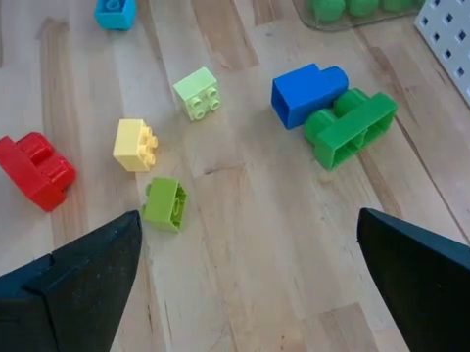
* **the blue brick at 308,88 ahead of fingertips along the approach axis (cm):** 16.0
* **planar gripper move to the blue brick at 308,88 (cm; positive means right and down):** [5.2, -3.1]
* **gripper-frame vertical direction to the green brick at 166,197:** down
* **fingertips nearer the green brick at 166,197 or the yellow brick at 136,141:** green brick
